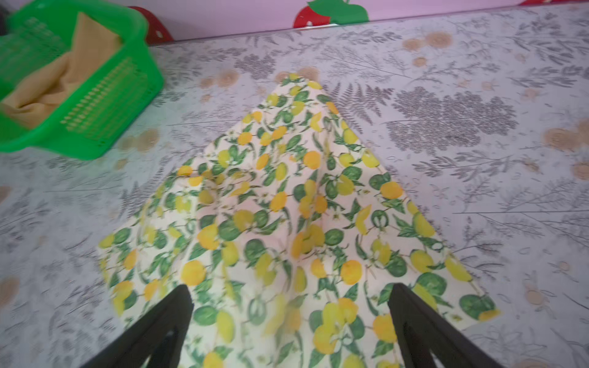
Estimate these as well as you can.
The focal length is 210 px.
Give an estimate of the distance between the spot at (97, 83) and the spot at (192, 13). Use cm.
My estimate is 25.6cm.
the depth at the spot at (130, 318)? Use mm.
Somewhere near 246mm.
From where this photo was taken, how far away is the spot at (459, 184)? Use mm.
That's 243mm.
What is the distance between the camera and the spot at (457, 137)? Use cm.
Approximately 26.7cm.
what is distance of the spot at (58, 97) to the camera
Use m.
Roughly 0.393m.
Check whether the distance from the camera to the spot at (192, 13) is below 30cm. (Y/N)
N
